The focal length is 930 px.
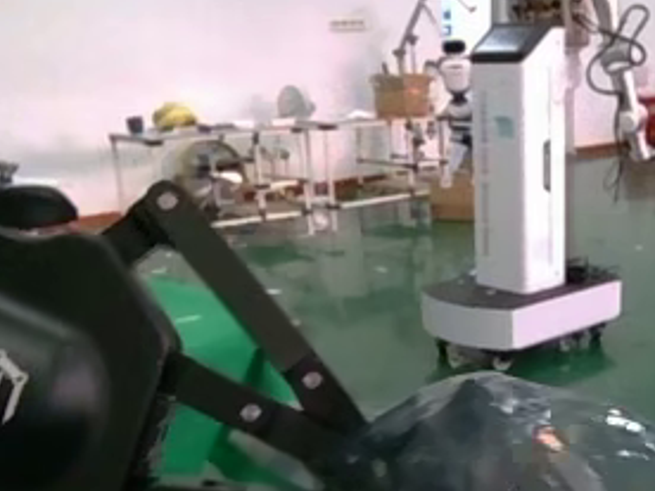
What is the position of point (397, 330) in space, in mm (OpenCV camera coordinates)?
(270, 327, 3557)

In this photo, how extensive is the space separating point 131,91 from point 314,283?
1.704 m

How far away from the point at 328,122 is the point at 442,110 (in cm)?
64.0

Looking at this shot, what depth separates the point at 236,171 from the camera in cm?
520.9

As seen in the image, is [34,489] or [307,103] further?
[307,103]

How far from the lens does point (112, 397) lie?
0.677 feet

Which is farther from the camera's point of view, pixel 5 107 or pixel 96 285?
pixel 5 107

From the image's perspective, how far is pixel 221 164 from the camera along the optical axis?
17.071 ft

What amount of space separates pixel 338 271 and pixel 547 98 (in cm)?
178.8

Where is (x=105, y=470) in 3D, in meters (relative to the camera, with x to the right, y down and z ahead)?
(-0.047, 0.049, 0.206)

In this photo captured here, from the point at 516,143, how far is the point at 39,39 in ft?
10.032

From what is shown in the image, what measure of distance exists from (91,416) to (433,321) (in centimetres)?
292.5

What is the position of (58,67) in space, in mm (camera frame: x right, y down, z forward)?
(-1348, -892, 5164)

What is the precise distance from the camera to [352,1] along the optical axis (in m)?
5.698

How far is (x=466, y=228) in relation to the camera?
5098 mm

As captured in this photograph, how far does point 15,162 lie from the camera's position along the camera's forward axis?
5118mm

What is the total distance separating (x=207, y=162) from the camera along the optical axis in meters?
5.182

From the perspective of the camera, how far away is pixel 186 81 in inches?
212.71

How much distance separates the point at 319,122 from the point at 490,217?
240.2cm

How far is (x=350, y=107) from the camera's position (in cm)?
577.2

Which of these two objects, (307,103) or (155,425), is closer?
(155,425)
